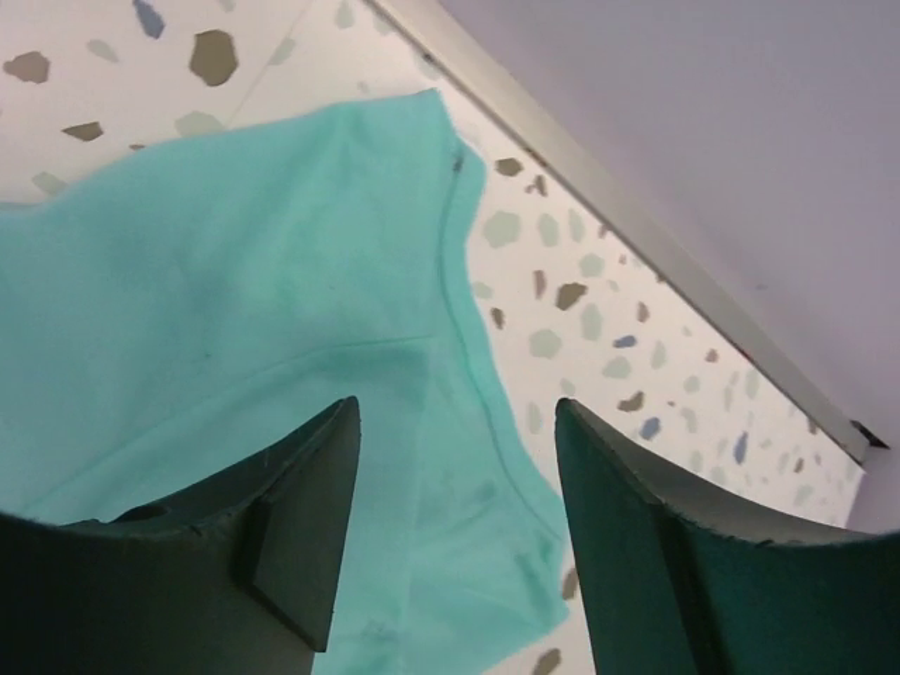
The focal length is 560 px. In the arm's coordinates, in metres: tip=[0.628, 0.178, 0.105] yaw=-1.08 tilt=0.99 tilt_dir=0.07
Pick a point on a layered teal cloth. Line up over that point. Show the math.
Layered teal cloth: pixel (232, 281)
Where the gripper would land: (350, 389)
Error right in the image ≈ -0.044 m
Error up in the image ≈ 0.041 m
Image right, in the arm's axes = (cos(yaw), sin(yaw)) = (cos(-1.08), sin(-1.08)) = (0.471, -0.882)
Image up, in the arm's axes = (-sin(yaw), cos(yaw)) = (0.882, 0.471)
Move = error right × image right + error up × image up = -0.044 × (0.471, -0.882) + 0.041 × (0.882, 0.471) = (0.015, 0.058) m
Target = tip + move = (0.628, 0.178) + (0.015, 0.058) = (0.643, 0.236) m
Distance to move = √(0.015² + 0.058²) = 0.060 m
Lined up to begin with (within 0.02 m)? 0.060 ≥ 0.02, so no
